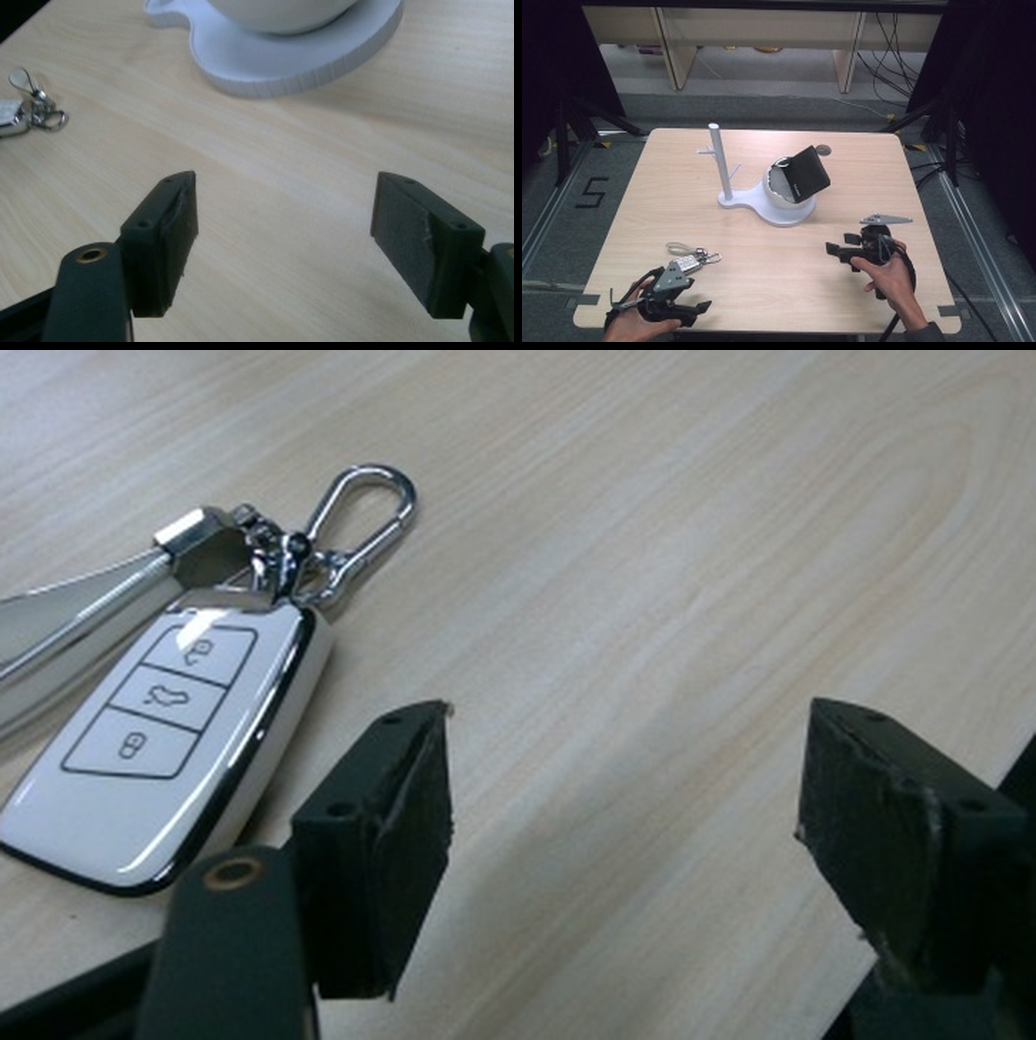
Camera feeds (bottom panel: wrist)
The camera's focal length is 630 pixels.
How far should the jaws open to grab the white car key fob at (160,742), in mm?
approx. 39 millimetres
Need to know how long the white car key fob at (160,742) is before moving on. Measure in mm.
approx. 60 millimetres
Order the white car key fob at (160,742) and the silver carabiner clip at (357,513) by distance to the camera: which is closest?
the white car key fob
